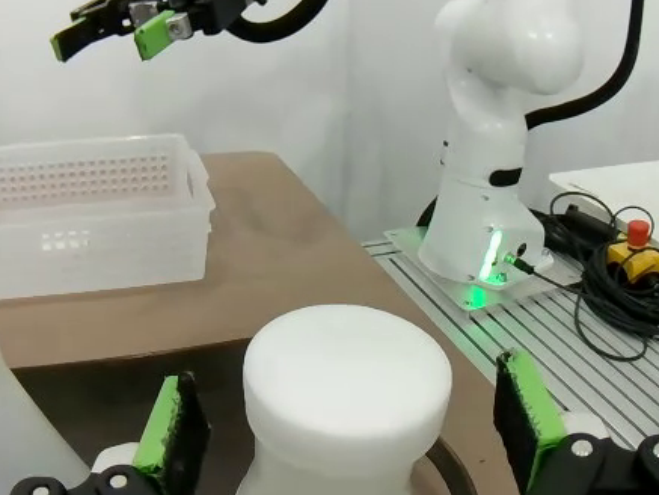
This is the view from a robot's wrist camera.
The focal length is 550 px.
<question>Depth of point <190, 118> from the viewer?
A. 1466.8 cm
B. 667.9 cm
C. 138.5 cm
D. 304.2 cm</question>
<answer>C.</answer>
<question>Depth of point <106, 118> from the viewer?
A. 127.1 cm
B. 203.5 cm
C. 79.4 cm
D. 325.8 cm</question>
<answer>A.</answer>
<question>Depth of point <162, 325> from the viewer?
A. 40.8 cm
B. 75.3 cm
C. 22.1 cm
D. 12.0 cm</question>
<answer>A.</answer>
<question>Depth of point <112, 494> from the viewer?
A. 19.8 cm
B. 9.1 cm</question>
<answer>B.</answer>
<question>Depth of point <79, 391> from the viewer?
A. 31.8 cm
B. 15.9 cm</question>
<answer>A.</answer>
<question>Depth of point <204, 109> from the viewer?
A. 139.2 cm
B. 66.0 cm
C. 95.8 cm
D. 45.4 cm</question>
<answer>A.</answer>
